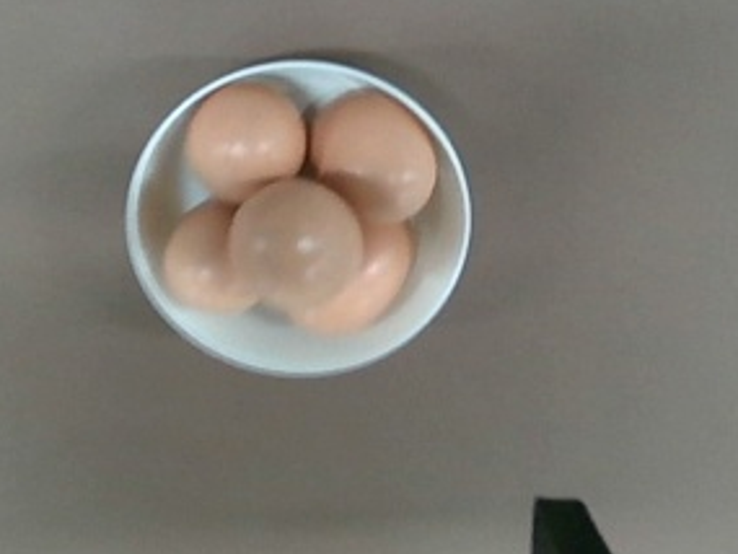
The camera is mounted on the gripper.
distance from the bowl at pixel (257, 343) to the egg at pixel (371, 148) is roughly 4 in
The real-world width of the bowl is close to 5 in.
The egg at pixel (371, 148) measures 2 in across.
